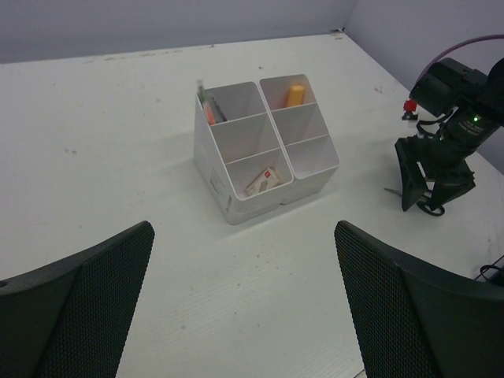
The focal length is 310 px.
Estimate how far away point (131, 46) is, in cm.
66.7
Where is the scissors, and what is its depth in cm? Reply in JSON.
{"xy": [422, 205], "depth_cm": 56.0}
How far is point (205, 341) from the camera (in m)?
0.36
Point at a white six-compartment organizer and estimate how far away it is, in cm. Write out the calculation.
Pixel: (263, 135)
Edge pixels: (197, 166), (322, 116)
Apparent span = √((322 − 197)² + (166 − 116)²) = 135 px
Real span ≈ 21.4 cm
Distance from the camera = focal length × real span ÷ apparent span = 310 × 21.4 ÷ 135 = 49.1 cm
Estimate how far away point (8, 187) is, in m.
0.41
